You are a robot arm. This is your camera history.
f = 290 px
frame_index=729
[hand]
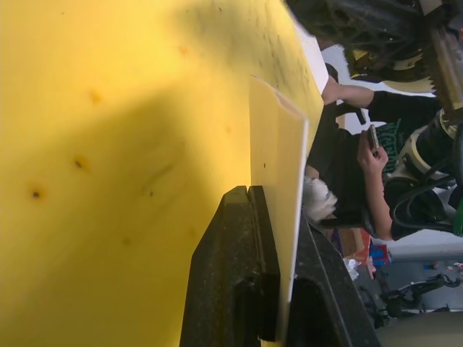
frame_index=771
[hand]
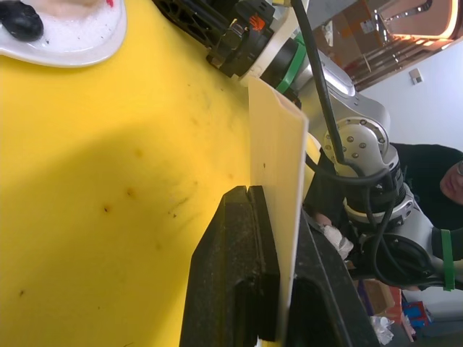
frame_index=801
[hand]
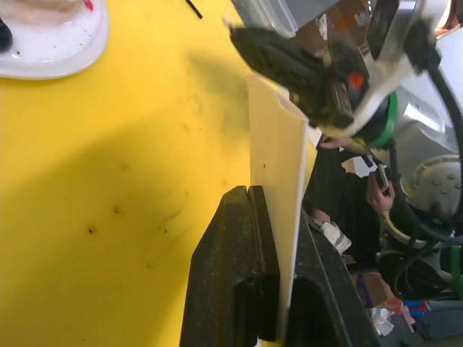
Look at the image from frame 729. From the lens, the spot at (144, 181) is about 4 inches away.
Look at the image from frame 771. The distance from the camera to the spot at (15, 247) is 4 inches.
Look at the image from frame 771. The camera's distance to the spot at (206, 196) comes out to 7 inches.
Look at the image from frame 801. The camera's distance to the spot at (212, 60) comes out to 11 inches.
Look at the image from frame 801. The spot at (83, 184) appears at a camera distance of 5 inches.
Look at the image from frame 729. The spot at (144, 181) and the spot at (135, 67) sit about 2 inches from each other.
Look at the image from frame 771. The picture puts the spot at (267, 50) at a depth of 9 inches.
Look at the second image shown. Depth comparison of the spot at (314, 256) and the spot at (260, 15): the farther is the spot at (260, 15).
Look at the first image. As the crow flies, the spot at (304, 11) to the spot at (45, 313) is 6 inches.
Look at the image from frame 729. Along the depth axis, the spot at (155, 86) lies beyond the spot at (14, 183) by 2 inches.
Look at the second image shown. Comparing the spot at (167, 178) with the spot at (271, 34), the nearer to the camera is the spot at (167, 178).
